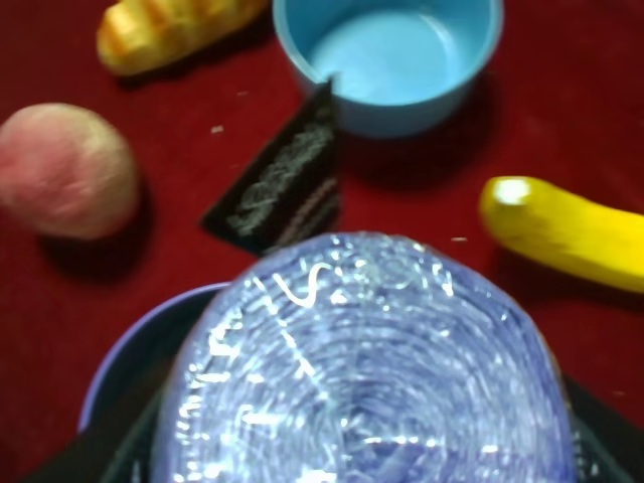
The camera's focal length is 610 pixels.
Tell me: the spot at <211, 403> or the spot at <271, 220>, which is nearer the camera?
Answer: The spot at <211, 403> is nearer.
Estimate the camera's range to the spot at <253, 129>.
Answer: Close to 36.1 centimeters.
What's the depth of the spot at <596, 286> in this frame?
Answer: 33.0 centimeters.
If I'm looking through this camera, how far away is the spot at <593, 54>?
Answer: I'd say 37.2 centimeters.
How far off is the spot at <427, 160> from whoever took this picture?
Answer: Somewhere near 35.2 centimeters.
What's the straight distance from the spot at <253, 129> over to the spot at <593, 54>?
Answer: About 20.9 centimeters.
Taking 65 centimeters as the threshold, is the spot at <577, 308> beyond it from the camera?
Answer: no
